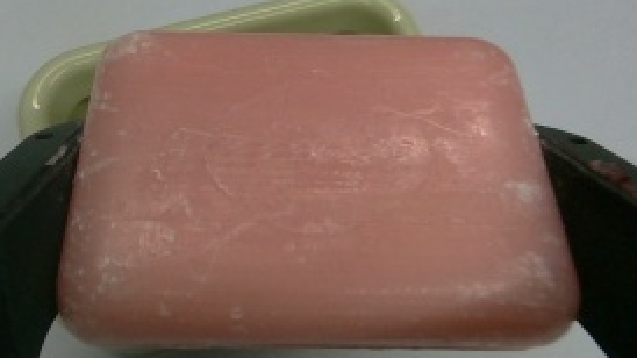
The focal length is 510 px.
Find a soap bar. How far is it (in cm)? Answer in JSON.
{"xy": [315, 205], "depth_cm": 7.2}
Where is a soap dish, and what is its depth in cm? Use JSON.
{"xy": [342, 8], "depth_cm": 16.0}
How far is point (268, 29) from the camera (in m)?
0.16
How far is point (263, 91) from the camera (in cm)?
8.0
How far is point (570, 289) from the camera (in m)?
0.07
